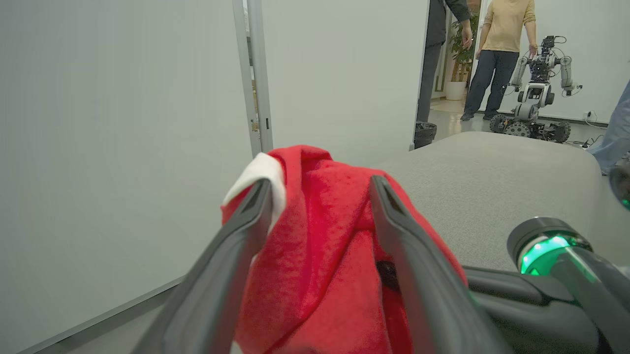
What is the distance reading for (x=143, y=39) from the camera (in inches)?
20.27

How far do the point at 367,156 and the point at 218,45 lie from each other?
0.780 metres

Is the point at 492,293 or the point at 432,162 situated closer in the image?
the point at 492,293

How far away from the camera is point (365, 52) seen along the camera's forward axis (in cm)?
98.1

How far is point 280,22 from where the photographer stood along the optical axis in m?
0.715

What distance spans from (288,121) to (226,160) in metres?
0.246

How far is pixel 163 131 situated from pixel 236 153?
0.665ft

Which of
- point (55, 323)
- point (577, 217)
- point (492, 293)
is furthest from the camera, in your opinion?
point (55, 323)

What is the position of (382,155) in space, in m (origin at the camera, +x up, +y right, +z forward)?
(0.063, 0.346, 1.238)

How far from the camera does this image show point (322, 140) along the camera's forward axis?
37.07 inches

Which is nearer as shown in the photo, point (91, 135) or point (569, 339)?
point (569, 339)

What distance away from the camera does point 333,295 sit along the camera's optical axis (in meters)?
0.090

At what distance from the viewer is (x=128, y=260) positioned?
59.9 centimetres

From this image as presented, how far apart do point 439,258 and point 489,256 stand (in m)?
0.402

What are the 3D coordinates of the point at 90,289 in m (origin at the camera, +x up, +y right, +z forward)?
(-0.301, -0.548, 0.556)

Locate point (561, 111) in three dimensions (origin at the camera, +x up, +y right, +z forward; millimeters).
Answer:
(620, 2764, 2587)

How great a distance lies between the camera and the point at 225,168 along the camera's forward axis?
0.716 meters

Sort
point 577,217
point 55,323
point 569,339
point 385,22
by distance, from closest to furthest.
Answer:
point 569,339
point 577,217
point 55,323
point 385,22

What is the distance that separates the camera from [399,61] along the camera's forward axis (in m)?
1.143

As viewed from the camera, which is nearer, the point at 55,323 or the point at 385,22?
the point at 55,323

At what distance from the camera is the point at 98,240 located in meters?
0.546

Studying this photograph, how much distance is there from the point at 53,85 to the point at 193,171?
1.074 feet

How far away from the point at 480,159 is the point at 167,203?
901 mm
